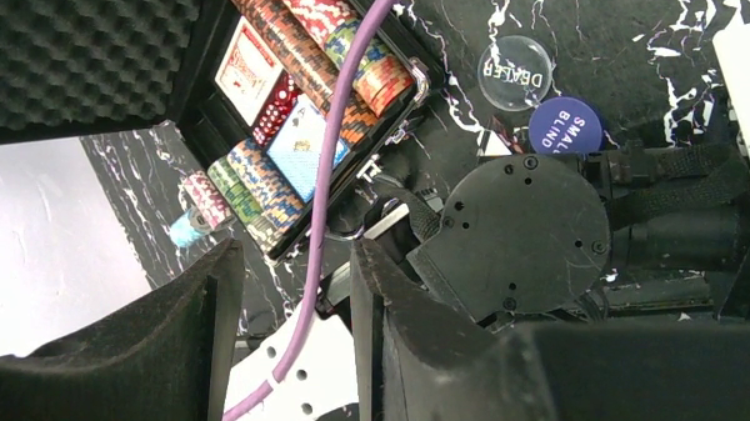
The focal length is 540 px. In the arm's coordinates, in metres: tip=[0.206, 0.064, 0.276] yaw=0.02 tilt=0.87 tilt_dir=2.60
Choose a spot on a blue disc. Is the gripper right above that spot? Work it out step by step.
Blue disc: pixel (564, 121)
Going straight down, the gripper lands at: (617, 73)
Gap right in the picture ≈ -0.024 m
Gap up in the picture ≈ -0.036 m
Picture right, in the arm's axes = (cos(yaw), sin(yaw)) = (cos(0.02), sin(0.02)) = (1.000, 0.020)
Picture up, in the arm's axes = (-sin(yaw), cos(yaw)) = (-0.020, 1.000)
Move = gap right × picture right + gap up × picture up = -0.024 × (1.000, 0.020) + (-0.036) × (-0.020, 1.000) = (-0.023, -0.036) m
New position = tip + move = (0.206, 0.064) + (-0.023, -0.036) = (0.183, 0.028) m
Length of the move = √((-0.023)² + (-0.036)²) = 0.043 m
Lined up (within 0.02 m)? 0.043 ≥ 0.02, so no
